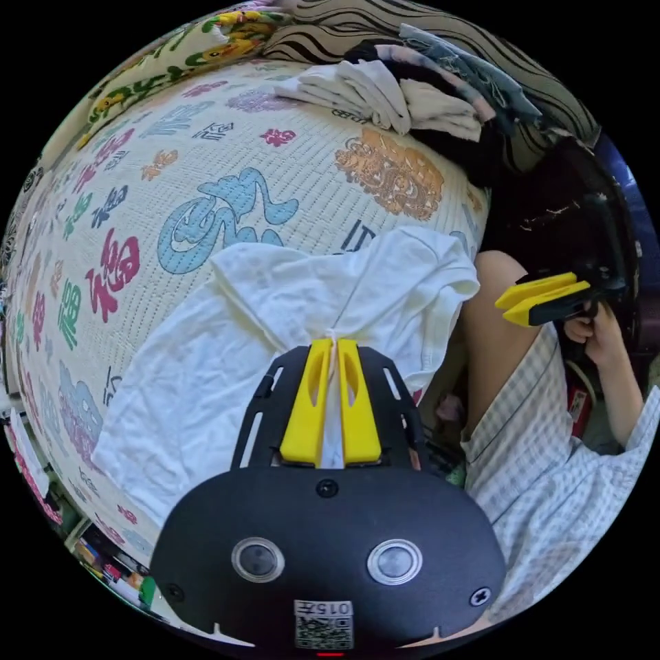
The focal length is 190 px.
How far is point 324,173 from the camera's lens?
0.677ft

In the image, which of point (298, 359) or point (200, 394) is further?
point (200, 394)

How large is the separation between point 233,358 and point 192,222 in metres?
0.174

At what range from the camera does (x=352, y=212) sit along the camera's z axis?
21.2 cm

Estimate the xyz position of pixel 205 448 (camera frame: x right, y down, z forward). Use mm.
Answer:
(-147, 127, 172)

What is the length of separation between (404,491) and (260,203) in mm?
274

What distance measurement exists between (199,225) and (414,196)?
303 millimetres

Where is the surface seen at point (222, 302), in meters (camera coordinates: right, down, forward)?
(-0.112, -0.036, 0.175)

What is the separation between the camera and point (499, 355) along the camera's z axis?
24.3 cm

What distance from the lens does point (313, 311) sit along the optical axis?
19.3cm

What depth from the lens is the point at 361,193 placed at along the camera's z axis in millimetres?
216

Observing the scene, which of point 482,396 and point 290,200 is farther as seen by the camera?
point 482,396

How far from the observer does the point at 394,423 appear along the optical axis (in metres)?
0.071

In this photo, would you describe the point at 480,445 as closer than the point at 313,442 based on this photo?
No

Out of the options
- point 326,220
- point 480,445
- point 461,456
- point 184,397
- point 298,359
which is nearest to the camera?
point 298,359

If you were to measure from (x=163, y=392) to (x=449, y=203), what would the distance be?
499mm

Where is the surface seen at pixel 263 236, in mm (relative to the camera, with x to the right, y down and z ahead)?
(-77, -112, 189)

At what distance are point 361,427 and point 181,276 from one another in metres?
0.230

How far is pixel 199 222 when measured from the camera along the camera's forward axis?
0.173m

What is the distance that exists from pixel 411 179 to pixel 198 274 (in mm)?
339

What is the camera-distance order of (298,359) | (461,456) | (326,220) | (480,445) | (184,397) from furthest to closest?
(461,456) → (480,445) → (326,220) → (184,397) → (298,359)

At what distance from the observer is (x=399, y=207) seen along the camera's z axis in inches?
8.95

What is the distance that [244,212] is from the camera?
184 millimetres
